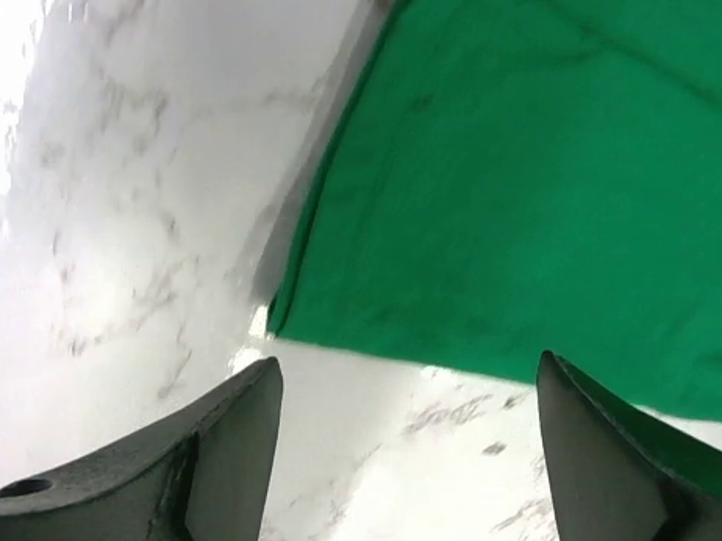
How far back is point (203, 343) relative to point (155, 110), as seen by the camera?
0.034 metres
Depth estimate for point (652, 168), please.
0.226 metres
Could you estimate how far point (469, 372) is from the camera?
0.244 metres
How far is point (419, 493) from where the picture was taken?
0.267 metres
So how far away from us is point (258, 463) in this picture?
0.127 metres
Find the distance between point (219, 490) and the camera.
0.101 metres
